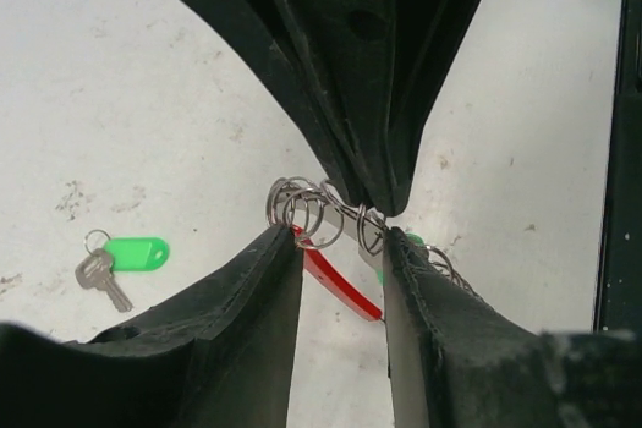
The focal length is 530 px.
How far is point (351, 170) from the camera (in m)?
0.154
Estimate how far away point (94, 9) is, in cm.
54.2
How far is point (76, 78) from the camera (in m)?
0.472
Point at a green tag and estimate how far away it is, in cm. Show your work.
Position in the image: (140, 253)
Edge pixels: (111, 254), (168, 254)
Apparent span = 168 - 111 = 57 px
Actual span ≈ 3.8 cm
Depth = focal length × actual span / apparent span = 530 × 3.8 / 57 = 35.3 cm
